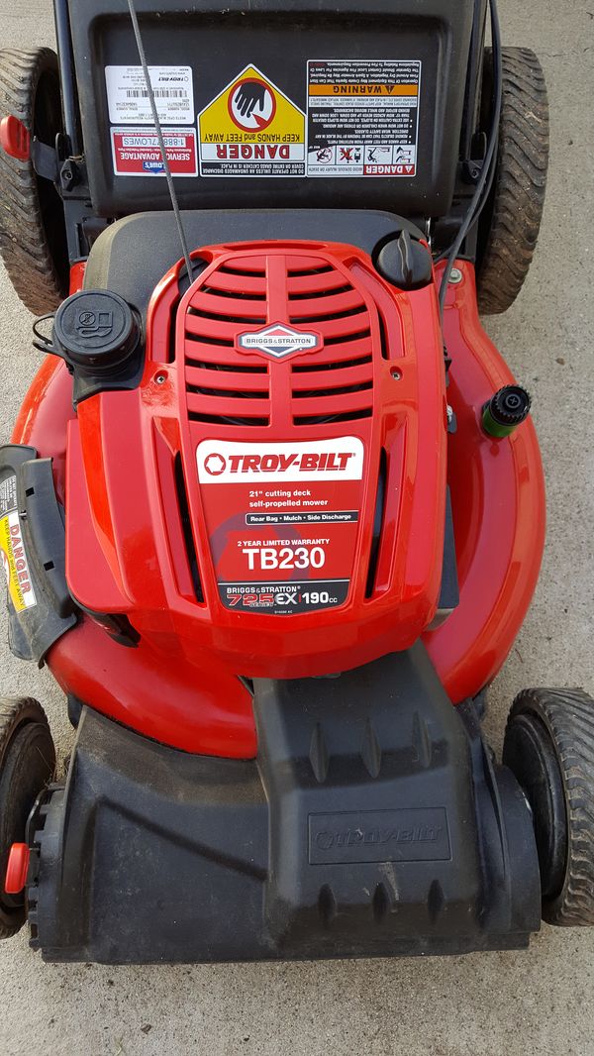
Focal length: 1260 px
Along the camera's viewing axis, the engine cooling vent grille near <263, 379> is 42.6 inches out.
Along the camera's viewing axis, the wheel tread near <515, 182> is 56.1 inches out.
Along the camera's viewing axis, the black plastic mower deck near <290, 832> is 45.0 inches out.
Along the camera's viewing axis, the surface at <391, 310> is 44.6 inches out.
Along the camera's viewing axis, the surface at <398, 612> is 41.9 inches out.
Along the camera's viewing axis, the surface at <112, 45> is 49.1 inches out.
In camera coordinates, the surface at <126, 800> has a depth of 46.7 inches.
Measured in 3D, the distance from the wheel tread near <515, 182> to the engine cooling vent grille near <263, 379> is 20.2 inches.
